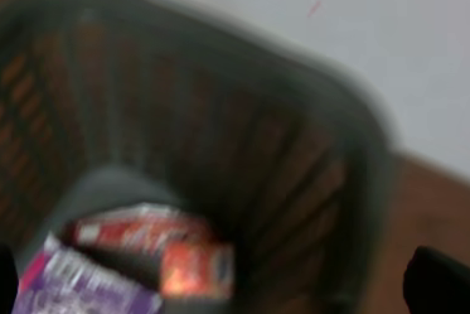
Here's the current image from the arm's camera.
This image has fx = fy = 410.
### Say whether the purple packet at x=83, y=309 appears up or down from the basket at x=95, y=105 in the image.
Down

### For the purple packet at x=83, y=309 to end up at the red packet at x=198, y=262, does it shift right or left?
Right

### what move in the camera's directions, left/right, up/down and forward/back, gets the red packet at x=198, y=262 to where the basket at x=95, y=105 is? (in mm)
103mm to the left, 161mm up, 10mm back

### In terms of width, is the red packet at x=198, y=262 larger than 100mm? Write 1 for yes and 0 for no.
0

